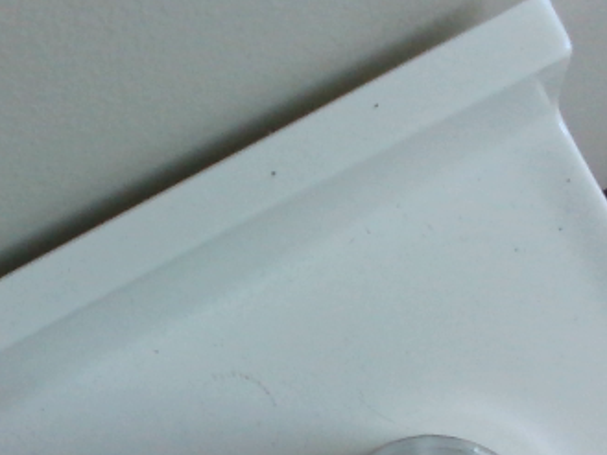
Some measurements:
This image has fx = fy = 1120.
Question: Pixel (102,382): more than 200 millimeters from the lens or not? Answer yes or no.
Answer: yes

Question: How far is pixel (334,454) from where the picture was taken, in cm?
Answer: 33.4 centimeters

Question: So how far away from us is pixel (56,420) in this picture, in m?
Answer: 0.330 meters

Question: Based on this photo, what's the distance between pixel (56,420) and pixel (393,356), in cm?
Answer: 10.3 centimeters

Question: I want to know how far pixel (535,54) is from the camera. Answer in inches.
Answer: 11.3 inches

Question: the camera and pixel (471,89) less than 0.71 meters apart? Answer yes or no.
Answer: yes

